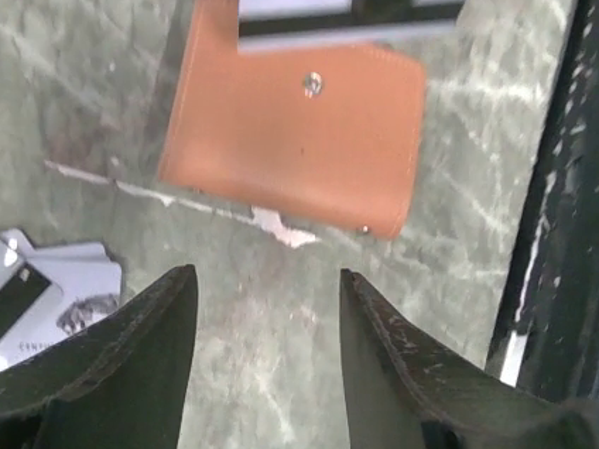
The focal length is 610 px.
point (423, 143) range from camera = 0.284 m
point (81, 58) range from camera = 0.231 m
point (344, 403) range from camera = 0.276 m
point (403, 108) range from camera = 0.261 m
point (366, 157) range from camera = 0.254 m
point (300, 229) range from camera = 0.265 m
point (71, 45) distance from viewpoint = 0.230 m
